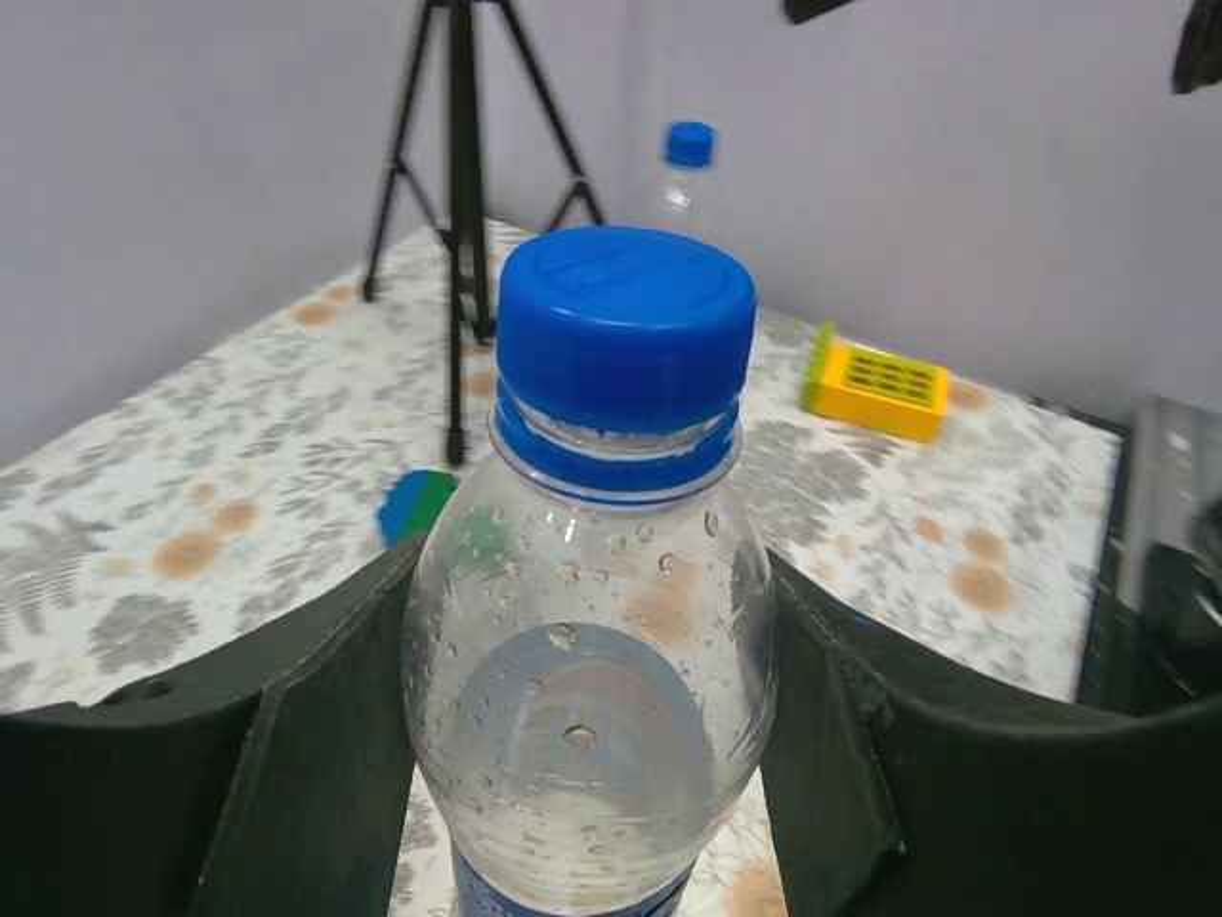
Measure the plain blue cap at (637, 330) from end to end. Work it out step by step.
Real size ~ 2.8 cm
Edges: (499, 321), (750, 339)
Size in pixels = sqrt((750 - 499)**2 + (339 - 321)**2) = 252 px
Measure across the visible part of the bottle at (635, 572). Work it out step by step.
Real size ~ 5.3 cm
Edges: (417, 572), (768, 572)
Size in pixels = 768 - 417 = 351 px
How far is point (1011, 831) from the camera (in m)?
0.054
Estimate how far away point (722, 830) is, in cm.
38.0
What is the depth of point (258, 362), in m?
0.649
